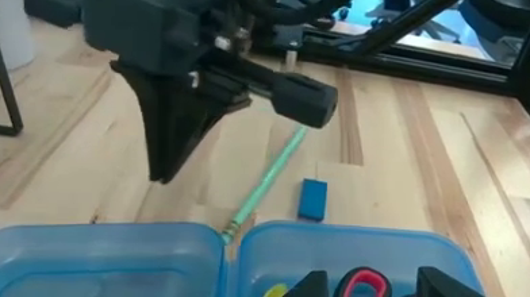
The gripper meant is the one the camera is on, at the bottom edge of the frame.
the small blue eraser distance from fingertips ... 238 mm
